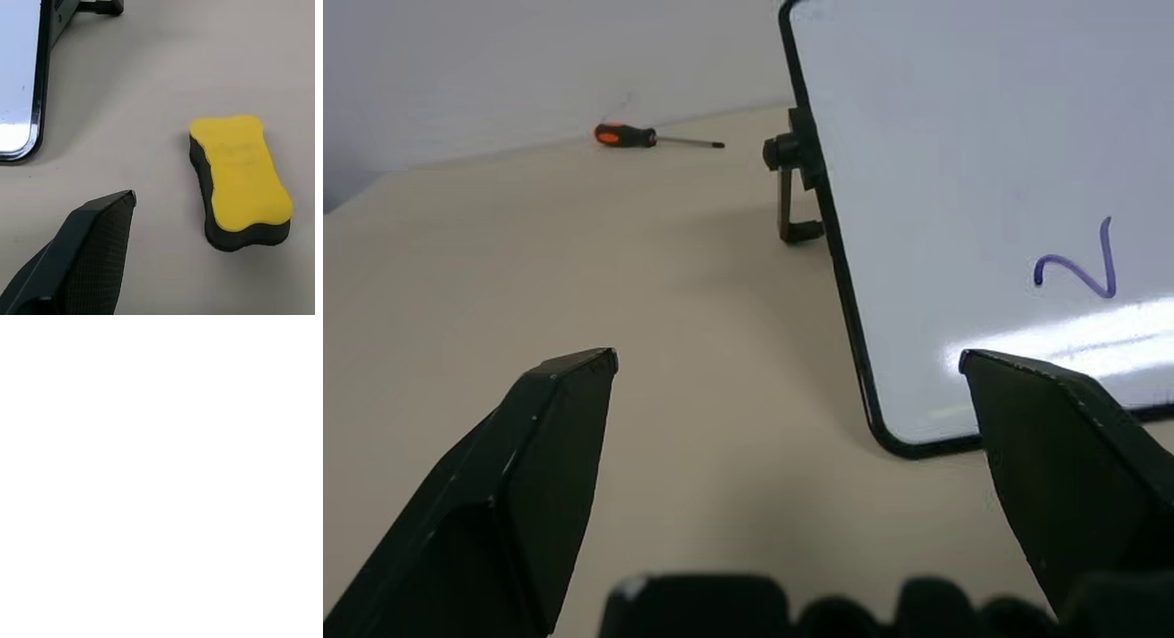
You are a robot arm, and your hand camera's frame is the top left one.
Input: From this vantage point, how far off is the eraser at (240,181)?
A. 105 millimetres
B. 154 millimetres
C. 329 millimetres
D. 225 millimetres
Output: B.
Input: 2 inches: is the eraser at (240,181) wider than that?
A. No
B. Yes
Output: A.
